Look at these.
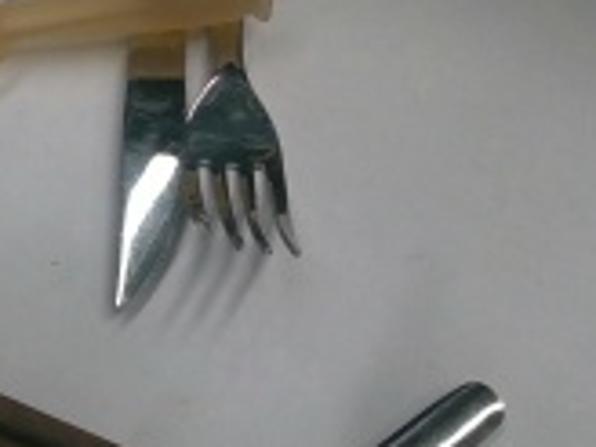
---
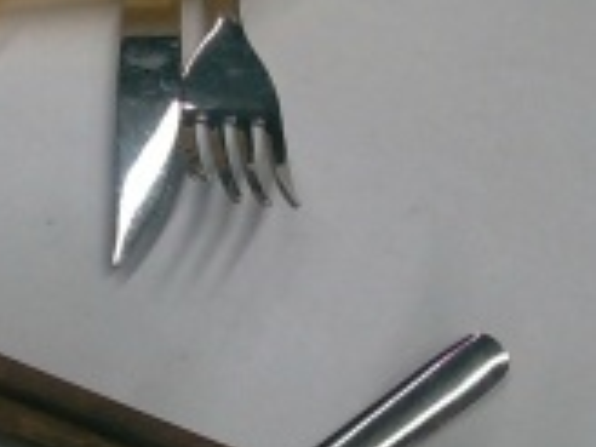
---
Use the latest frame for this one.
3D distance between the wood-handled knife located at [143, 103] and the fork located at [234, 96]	2.1 cm
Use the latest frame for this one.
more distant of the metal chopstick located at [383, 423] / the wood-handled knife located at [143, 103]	the wood-handled knife
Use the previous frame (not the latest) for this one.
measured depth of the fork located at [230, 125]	18.7 cm
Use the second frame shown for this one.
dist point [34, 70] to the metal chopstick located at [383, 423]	11.1 cm
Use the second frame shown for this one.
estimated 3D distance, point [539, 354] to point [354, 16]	10.2 cm
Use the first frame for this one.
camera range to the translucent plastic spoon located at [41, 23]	18.5 cm
